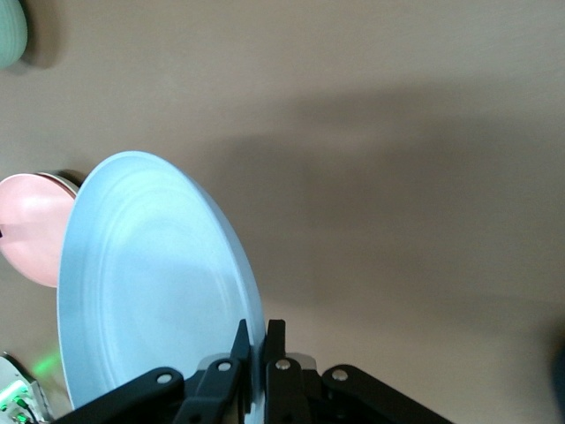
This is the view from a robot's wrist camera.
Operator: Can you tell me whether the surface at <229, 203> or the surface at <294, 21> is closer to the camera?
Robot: the surface at <294, 21>
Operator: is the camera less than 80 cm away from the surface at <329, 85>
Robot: yes
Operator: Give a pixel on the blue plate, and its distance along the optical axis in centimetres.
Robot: <154, 292>, 22 cm
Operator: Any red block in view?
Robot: no
